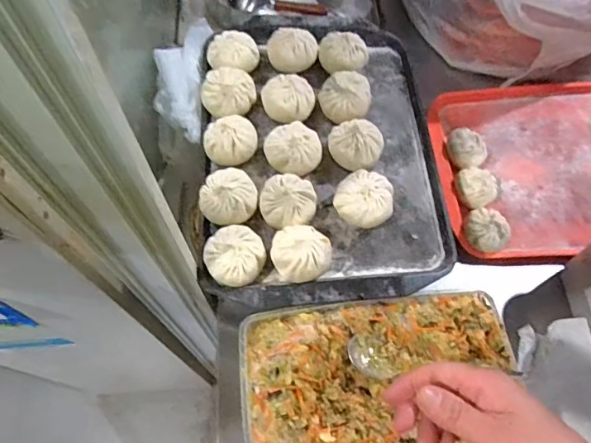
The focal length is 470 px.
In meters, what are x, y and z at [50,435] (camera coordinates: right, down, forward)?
(-0.696, 0.608, 1.356)

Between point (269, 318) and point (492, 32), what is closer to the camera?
point (269, 318)

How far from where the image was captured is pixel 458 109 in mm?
800

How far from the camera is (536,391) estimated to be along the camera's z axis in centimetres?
61.2

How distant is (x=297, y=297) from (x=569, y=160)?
0.532 meters

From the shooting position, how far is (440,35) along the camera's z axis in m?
0.823

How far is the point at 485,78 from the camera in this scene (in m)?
0.829

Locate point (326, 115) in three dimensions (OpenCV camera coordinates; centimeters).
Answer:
(4.1, -14.0, 62.0)

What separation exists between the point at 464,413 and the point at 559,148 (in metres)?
0.600

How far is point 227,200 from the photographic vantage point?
54.5 centimetres

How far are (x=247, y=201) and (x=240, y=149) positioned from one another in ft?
0.229

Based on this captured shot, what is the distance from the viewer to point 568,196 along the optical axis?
0.728 m

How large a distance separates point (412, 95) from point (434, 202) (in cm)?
17.5

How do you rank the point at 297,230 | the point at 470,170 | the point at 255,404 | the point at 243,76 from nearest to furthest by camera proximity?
the point at 255,404 → the point at 297,230 → the point at 243,76 → the point at 470,170

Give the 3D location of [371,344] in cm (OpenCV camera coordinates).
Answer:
(8.2, 13.1, 50.5)

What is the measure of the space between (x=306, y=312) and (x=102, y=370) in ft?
3.687

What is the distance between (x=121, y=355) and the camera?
142.5 centimetres

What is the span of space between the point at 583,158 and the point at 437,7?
345 mm

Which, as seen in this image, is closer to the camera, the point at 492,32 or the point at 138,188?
the point at 138,188

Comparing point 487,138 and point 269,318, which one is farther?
point 487,138

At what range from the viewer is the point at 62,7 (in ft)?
0.713

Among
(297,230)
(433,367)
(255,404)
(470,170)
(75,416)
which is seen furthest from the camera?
(75,416)

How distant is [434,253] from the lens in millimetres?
556
